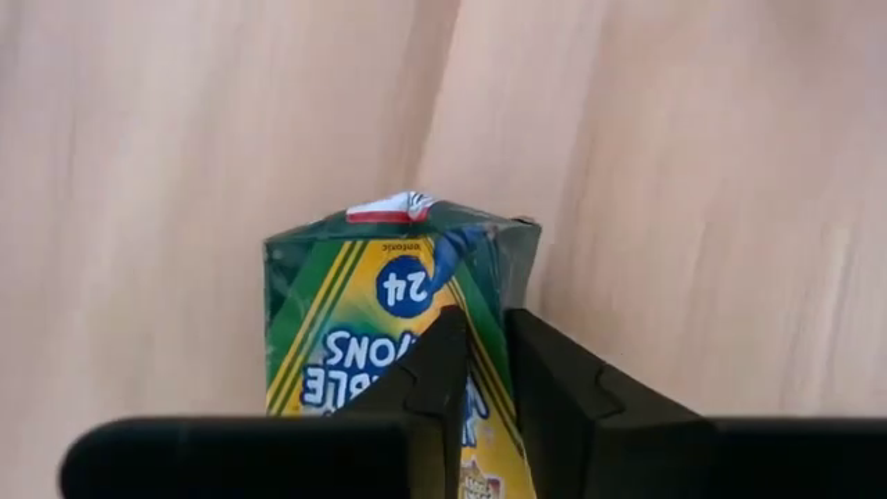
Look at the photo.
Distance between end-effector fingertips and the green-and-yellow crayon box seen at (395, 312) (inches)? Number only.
1

